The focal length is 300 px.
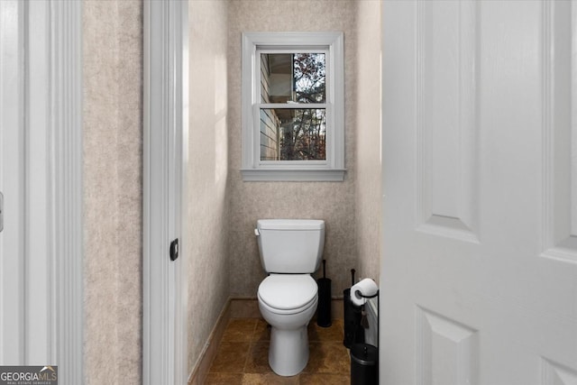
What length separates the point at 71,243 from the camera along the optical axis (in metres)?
0.54

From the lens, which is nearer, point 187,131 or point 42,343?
point 42,343

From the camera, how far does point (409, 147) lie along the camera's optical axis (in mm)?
781

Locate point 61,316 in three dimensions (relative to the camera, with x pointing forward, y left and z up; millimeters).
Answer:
(529, 395, -216)

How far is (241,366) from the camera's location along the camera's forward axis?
1.76 meters

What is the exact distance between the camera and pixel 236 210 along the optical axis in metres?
2.33

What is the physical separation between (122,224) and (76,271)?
18cm

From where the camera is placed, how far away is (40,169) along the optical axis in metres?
0.50

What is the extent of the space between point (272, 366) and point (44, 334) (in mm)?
1455

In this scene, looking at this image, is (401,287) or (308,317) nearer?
(401,287)

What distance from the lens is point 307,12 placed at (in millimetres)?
2283

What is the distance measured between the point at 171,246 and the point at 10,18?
1.80 ft

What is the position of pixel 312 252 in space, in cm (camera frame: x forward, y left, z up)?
(211, -17, -41)

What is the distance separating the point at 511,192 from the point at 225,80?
2.01 m

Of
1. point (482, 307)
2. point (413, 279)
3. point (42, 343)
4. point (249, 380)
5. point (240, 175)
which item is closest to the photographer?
point (42, 343)

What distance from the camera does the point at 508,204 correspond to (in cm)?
59

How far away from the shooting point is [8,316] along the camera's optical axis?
19.7 inches

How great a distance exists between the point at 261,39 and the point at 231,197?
1.21 metres

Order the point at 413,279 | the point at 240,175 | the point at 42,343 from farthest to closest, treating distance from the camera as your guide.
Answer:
the point at 240,175, the point at 413,279, the point at 42,343

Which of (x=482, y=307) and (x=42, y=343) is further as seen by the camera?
(x=482, y=307)

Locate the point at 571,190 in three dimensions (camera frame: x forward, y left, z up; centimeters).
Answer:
(52, -48, 0)

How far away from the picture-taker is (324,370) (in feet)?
5.65

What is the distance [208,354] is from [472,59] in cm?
184
